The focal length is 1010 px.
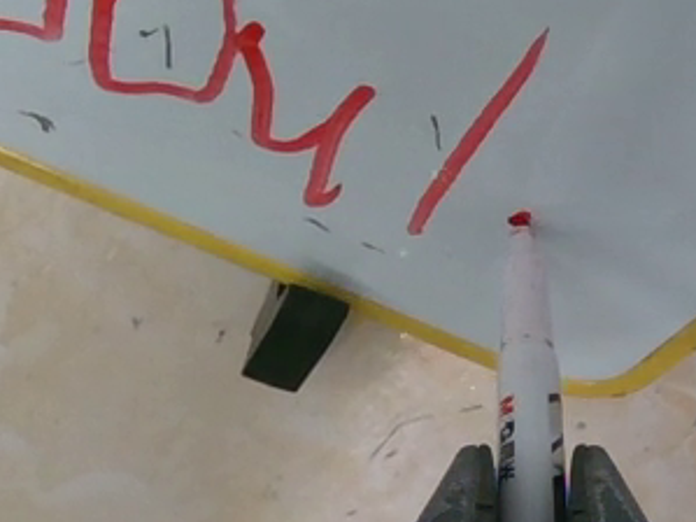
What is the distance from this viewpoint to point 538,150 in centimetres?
16.3

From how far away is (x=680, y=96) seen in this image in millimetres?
143

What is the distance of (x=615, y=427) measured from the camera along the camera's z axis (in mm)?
256

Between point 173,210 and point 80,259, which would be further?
point 80,259

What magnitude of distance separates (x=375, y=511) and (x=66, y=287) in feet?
0.299

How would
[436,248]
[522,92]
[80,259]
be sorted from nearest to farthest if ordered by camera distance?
[522,92] < [436,248] < [80,259]

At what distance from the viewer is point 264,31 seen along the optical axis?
163 mm

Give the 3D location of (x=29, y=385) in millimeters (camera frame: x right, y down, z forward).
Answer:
(-72, 29, 253)

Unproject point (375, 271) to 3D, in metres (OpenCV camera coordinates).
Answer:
(0.006, 0.002, 0.205)

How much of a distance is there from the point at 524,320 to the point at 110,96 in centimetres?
8.3

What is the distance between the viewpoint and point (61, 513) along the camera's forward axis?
259 millimetres

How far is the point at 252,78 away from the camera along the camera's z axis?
0.172 metres

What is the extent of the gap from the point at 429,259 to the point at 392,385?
6.5cm

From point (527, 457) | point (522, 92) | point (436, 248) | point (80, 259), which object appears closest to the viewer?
point (527, 457)

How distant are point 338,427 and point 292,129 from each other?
0.099 meters

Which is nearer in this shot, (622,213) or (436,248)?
(622,213)

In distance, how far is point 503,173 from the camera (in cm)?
16.9

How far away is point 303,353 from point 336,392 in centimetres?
3.4

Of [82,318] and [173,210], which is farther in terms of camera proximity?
[82,318]

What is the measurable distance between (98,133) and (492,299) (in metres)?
0.079

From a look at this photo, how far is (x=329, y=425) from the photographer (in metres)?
0.255

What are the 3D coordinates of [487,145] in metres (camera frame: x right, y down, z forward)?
(0.023, -0.019, 0.166)

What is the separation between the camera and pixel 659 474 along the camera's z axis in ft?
0.848
